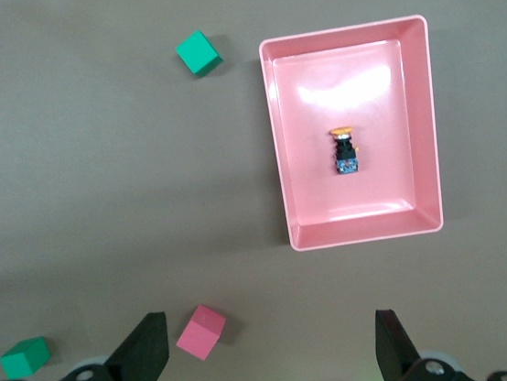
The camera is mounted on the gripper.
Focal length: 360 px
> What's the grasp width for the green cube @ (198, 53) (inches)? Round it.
Roughly 2 inches
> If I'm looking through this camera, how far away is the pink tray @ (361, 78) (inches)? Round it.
Roughly 24 inches
